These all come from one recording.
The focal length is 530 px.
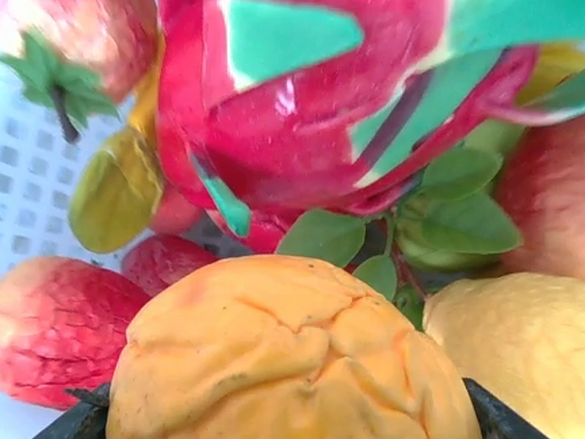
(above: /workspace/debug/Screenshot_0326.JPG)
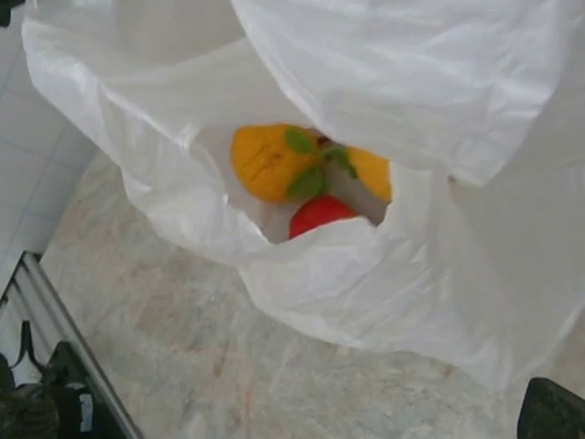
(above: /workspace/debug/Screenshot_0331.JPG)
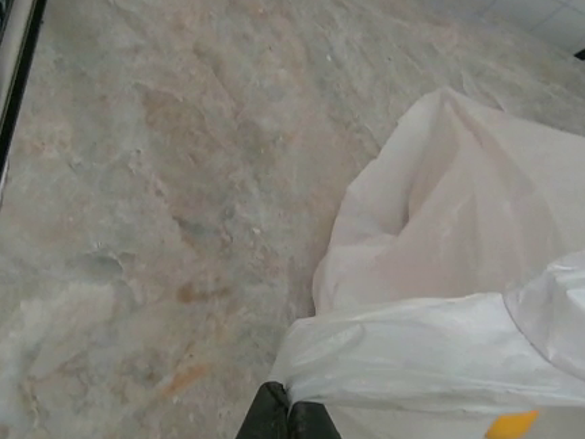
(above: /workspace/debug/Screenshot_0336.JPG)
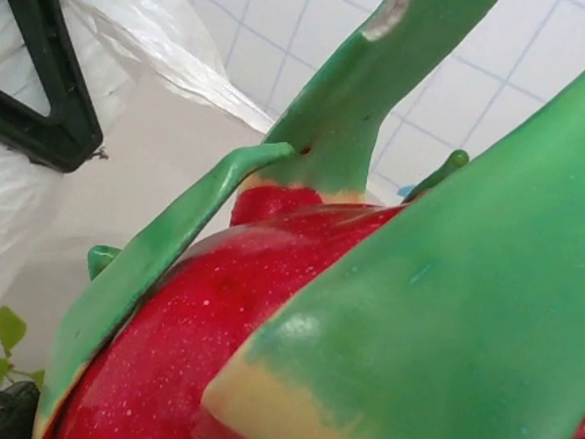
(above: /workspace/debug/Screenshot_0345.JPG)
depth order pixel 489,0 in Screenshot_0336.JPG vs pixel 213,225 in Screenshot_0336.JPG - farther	pixel 489,0 in Screenshot_0336.JPG
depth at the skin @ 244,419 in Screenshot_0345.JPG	6.3 centimeters
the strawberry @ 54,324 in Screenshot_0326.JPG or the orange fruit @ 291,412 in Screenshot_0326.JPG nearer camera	the orange fruit
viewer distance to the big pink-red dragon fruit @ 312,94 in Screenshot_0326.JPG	13.1 centimeters
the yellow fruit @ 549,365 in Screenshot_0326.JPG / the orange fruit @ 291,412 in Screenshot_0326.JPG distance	8.2 centimeters
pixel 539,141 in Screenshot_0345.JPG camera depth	6.8 centimeters
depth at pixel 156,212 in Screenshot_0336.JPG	28.6 centimeters
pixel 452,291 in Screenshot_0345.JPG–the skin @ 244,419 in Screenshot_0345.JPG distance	2.9 centimeters
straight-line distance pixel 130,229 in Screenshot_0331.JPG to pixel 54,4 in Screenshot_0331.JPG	37.7 centimeters
